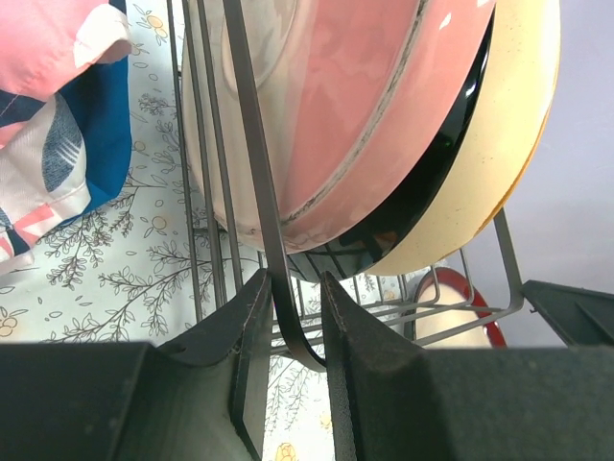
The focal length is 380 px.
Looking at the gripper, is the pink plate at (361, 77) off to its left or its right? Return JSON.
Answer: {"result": "right"}
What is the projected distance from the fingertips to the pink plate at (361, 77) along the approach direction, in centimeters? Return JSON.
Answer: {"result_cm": 2}
